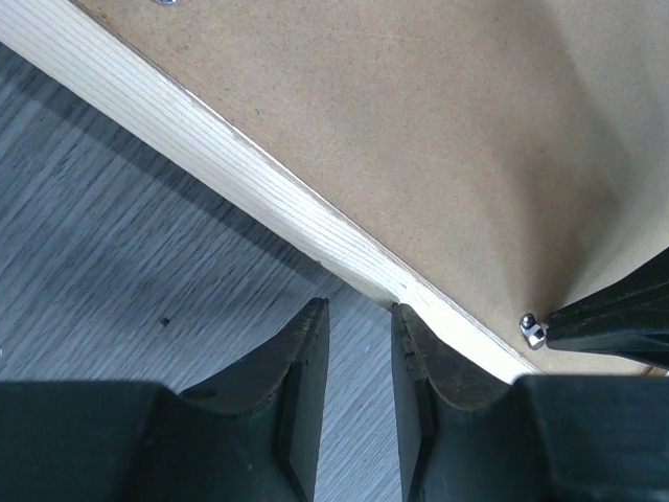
What's the length of the vector from the point at (227, 152) to the point at (490, 280)? Measure in centimeters. No need to be exact.
11 cm
The point at (227, 152) — depth? Measure in centimeters. No need to be exact.
12 cm
Can you tell how far the point at (259, 265) is from the camera? Measure in centimeters. No need to be exact.
15 cm
what is distance of the point at (490, 280) to the camera
Measure in centimeters. No need to be exact.
18 cm
